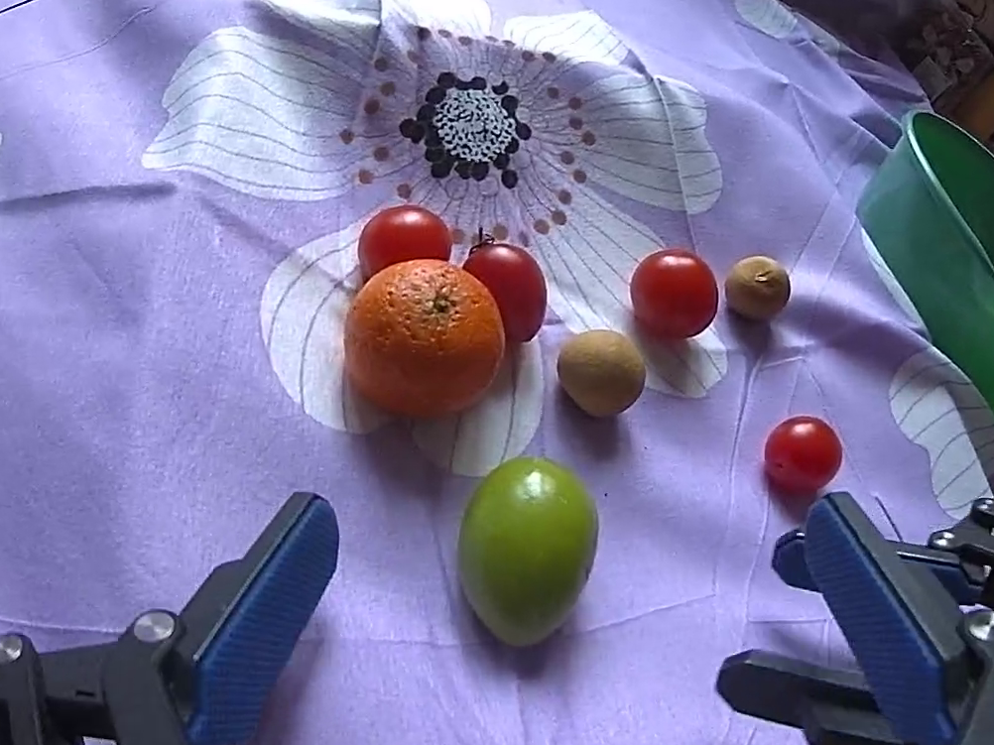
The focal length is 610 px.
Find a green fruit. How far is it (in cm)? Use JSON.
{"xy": [526, 540], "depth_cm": 12.7}
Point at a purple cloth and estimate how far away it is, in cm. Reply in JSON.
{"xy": [90, 150], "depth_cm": 13.8}
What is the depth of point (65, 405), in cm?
9.8
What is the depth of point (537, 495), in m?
0.135
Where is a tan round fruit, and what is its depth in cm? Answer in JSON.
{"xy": [597, 365], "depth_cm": 17.8}
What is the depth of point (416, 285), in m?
0.147
